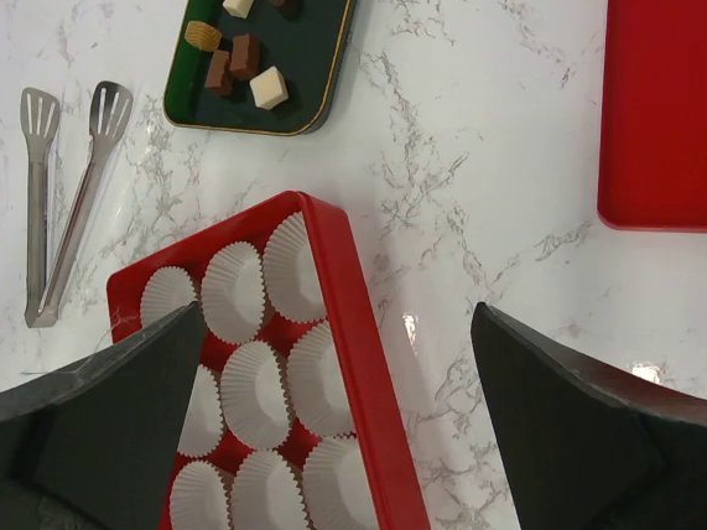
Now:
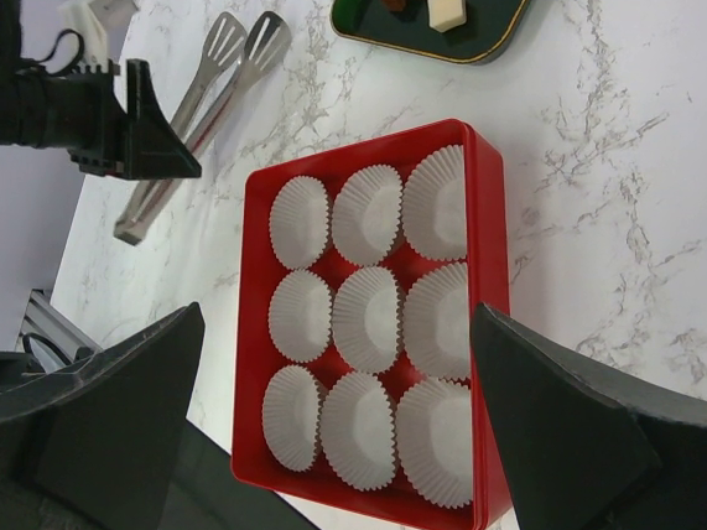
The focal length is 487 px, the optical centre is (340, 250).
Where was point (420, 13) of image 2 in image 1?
[247, 94]
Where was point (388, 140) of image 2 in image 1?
[238, 218]
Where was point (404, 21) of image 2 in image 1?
[235, 103]
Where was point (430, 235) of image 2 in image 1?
[297, 299]
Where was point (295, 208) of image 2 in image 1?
[164, 300]
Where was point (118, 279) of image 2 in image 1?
out of view
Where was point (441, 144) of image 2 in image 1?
[286, 213]
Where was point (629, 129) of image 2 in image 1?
[442, 170]
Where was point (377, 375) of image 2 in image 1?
[276, 449]
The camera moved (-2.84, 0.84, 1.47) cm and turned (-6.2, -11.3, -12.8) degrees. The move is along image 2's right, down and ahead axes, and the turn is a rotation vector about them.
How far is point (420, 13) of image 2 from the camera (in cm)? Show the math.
Match in image 1: (247, 94)
Lens distortion: small
With the camera's turn undone = (247, 94) rotated by (6.2, 11.3, 12.8) degrees = (385, 29)
Shift in x = 385 - 420 = -35 px
Pixels from centre = 385 - 340 = 45 px
Depth = (focal length * move right - pixels from centre * move ahead) / shift = (487 * (-2.84) - 45 * 1.47) / (-35) = (-1383.08 - 66.15) / (-35) = -1449.23 / (-35) = 41.4 cm
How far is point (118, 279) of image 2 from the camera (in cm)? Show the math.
Match in image 1: out of view, so can't triangulate
Depth ≈ 63.5 cm
